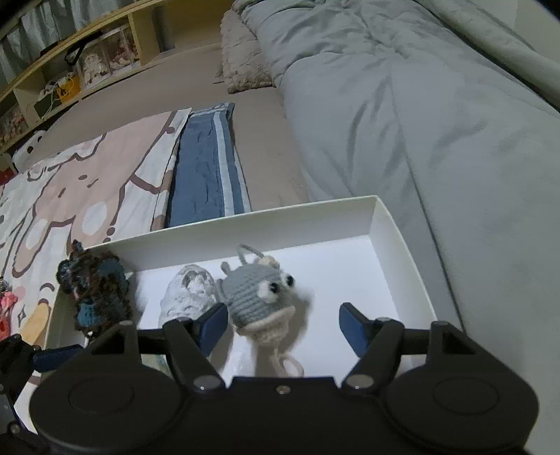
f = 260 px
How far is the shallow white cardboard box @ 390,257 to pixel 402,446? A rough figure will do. about 18 cm
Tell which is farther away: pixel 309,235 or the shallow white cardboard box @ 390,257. pixel 309,235
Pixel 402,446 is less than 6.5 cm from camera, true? yep
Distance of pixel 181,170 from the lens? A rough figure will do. about 33 cm
